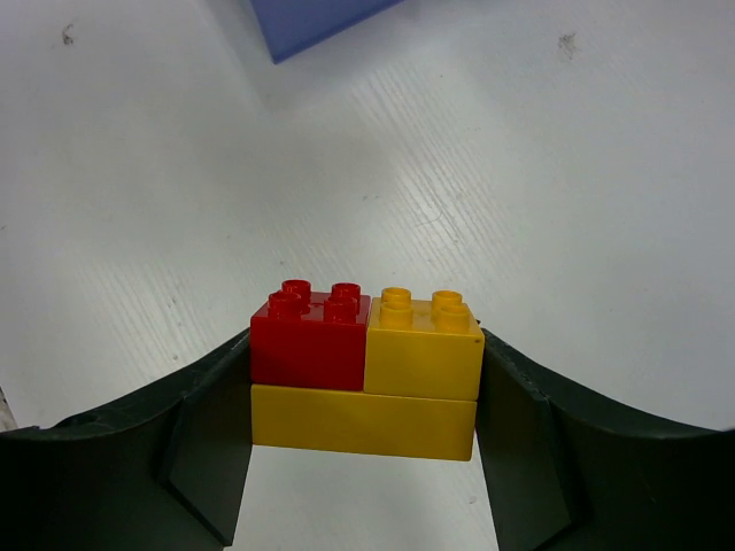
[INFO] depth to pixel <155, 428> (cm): 7
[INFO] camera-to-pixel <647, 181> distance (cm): 29
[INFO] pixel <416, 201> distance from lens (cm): 29
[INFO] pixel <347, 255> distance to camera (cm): 29
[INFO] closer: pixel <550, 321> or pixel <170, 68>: pixel <550, 321>
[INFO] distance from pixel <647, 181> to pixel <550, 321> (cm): 11
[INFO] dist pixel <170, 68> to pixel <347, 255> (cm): 19
